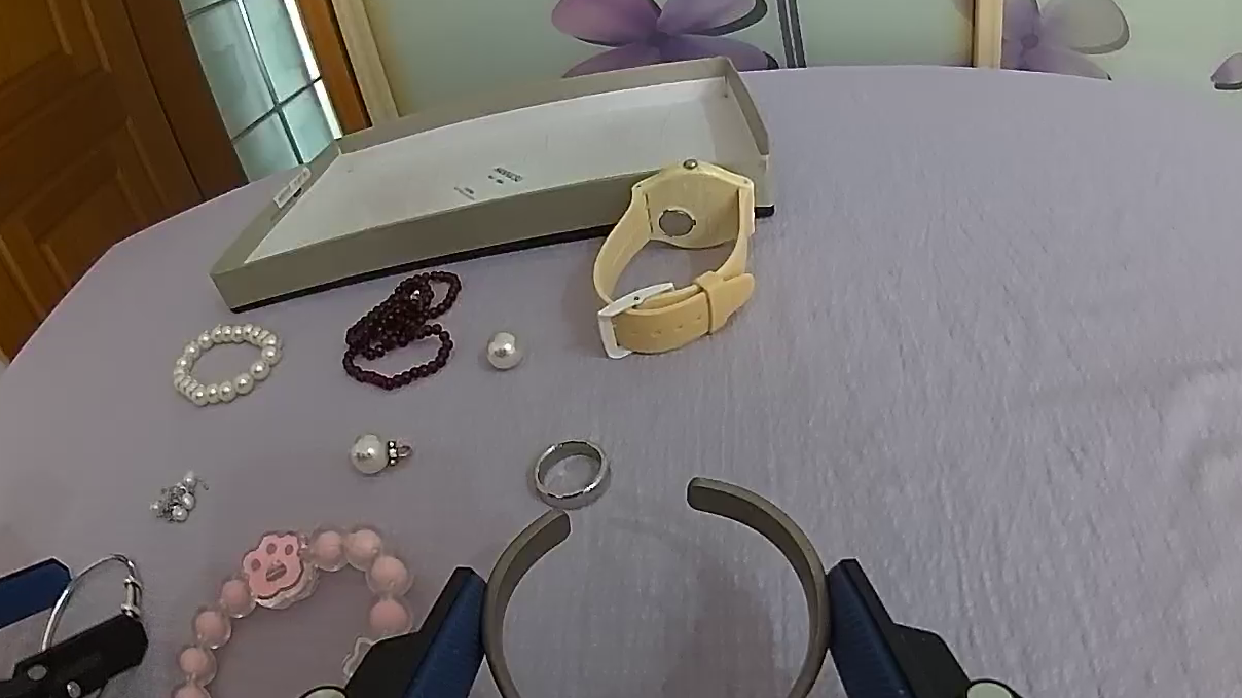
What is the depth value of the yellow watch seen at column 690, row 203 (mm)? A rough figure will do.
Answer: Somewhere near 238 millimetres.
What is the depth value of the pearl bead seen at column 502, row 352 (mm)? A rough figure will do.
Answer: Somewhere near 215 millimetres.
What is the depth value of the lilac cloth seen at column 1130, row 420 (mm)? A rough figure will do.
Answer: Somewhere near 161 millimetres.
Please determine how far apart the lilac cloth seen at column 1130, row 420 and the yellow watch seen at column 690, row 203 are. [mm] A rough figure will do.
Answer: Looks like 179 millimetres.
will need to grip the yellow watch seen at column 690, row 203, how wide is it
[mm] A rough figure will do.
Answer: The yellow watch seen at column 690, row 203: about 54 millimetres.
